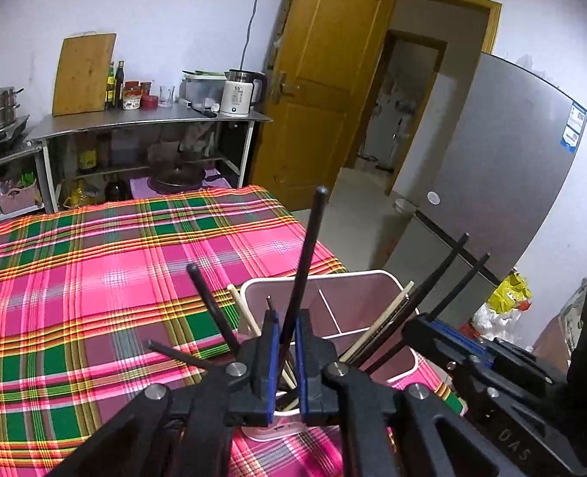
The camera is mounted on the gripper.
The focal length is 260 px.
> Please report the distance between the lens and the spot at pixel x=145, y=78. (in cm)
Somewhere near 106.7 cm.
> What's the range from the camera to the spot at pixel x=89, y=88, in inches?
Roughly 33.6 in from the viewpoint.
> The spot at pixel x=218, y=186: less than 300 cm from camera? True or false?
true
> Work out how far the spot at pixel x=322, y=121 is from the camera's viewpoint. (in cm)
Somewhere near 160.1 cm.
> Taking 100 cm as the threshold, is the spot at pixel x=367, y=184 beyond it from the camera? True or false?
true
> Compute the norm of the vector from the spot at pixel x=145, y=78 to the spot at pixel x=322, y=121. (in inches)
About 44.2 in.
